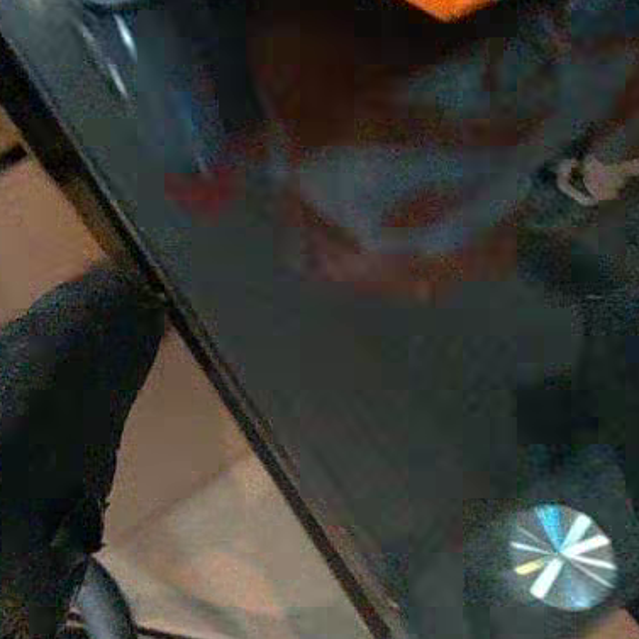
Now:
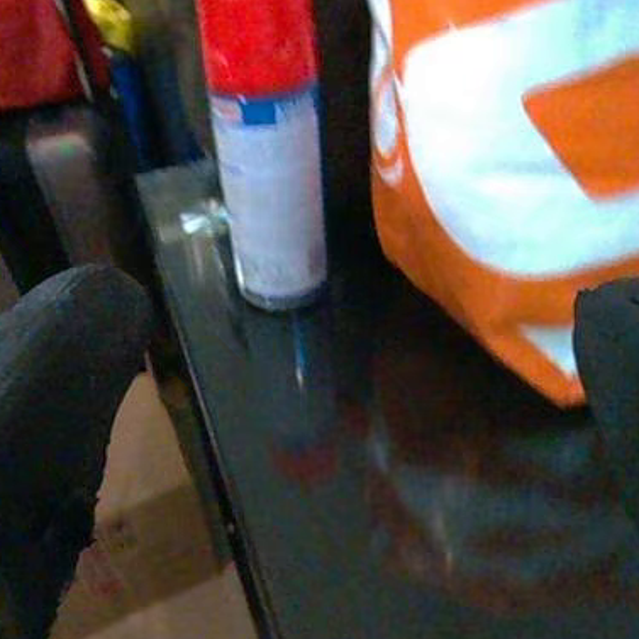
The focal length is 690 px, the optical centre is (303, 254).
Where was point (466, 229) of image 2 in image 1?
out of view
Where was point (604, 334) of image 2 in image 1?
on the gripper
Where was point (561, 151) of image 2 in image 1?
out of view
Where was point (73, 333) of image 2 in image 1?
on the gripper
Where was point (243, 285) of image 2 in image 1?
out of view
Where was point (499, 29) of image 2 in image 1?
out of view
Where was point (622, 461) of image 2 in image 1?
on the gripper
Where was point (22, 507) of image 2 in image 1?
on the gripper
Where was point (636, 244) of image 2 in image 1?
out of view
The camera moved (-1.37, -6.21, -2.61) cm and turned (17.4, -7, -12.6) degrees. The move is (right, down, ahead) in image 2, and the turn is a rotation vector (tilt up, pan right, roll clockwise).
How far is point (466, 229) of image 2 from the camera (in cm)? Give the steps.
Match in image 1: out of view, so can't triangulate
Depth by eye ≈ 30.9 cm
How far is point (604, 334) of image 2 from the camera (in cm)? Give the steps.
Match in image 1: it moves with the camera, so can't triangulate
Depth by eye ≈ 9.0 cm
